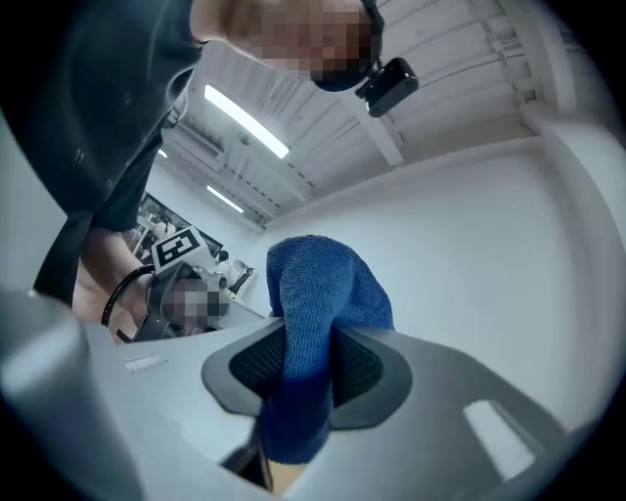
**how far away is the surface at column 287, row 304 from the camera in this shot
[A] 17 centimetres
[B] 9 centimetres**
[B]

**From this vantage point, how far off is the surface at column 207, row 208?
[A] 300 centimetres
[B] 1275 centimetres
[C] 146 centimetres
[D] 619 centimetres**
[A]

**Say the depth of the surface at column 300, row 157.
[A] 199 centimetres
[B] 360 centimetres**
[A]

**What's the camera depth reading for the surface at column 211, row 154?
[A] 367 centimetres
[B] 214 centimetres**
[B]

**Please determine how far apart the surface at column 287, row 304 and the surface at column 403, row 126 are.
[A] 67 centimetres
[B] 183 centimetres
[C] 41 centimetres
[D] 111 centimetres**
[B]

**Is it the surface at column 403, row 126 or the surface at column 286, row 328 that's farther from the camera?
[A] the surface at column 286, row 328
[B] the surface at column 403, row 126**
[B]

